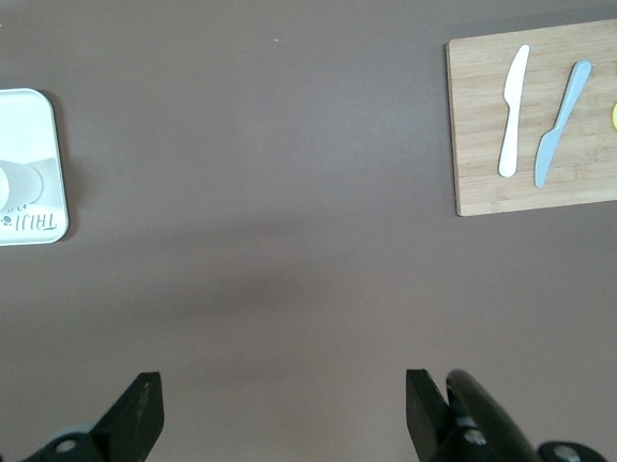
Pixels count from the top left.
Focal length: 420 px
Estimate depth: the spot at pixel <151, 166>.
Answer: Maybe 59.4 cm.
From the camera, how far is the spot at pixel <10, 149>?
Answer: Approximately 59.3 cm.
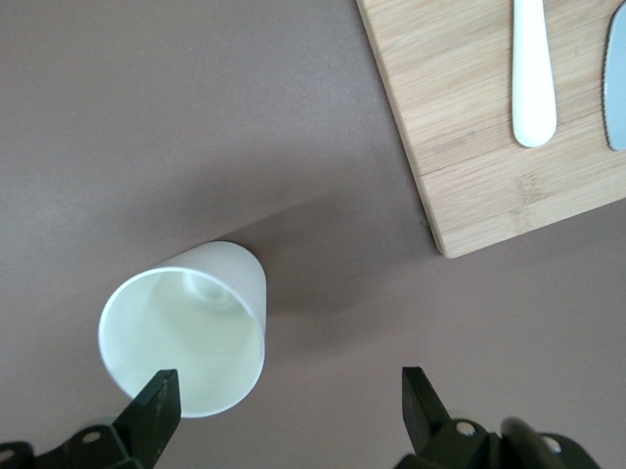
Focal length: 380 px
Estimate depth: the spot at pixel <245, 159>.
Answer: Maybe 23.1 cm.
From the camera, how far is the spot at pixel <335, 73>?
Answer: Approximately 21.9 cm.
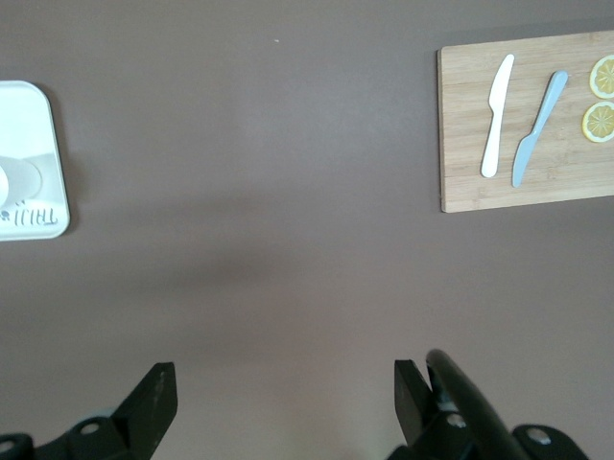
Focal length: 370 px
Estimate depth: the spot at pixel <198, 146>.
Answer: Maybe 54.2 cm.
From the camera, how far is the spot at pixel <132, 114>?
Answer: Approximately 52.8 cm.
